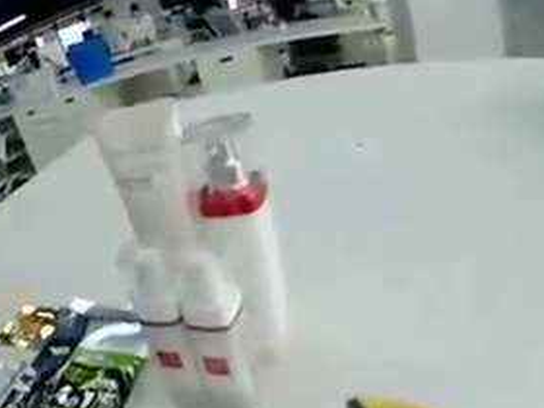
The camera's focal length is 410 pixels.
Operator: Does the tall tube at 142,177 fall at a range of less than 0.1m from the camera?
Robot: No
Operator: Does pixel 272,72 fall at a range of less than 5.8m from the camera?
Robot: Yes
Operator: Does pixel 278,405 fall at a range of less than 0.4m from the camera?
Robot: Yes
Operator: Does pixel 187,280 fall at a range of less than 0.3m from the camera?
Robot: Yes
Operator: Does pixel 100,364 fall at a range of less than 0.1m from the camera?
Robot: No
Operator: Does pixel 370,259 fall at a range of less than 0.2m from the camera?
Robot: No
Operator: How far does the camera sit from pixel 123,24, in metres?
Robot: 4.745m
